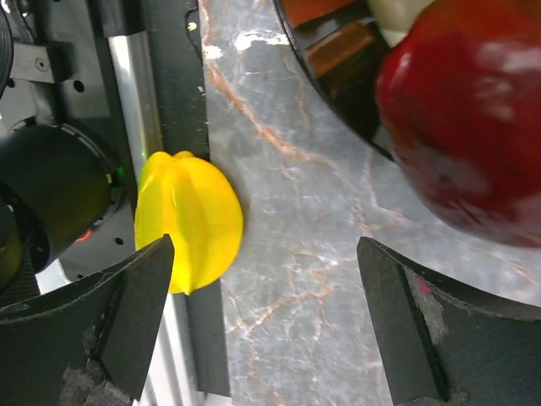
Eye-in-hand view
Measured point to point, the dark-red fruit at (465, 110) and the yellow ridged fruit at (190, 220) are thirteen centimetres apart.
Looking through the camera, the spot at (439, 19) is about nine centimetres away.
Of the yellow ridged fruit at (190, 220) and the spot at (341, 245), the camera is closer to the yellow ridged fruit at (190, 220).
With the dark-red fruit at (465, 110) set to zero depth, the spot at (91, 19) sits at seven centimetres.
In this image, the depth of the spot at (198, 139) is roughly twenty centimetres.
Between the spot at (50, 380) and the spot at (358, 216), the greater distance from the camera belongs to the spot at (358, 216).
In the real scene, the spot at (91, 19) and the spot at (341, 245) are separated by eighteen centimetres, point to point.
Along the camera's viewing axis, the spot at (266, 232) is twenty-one centimetres out.
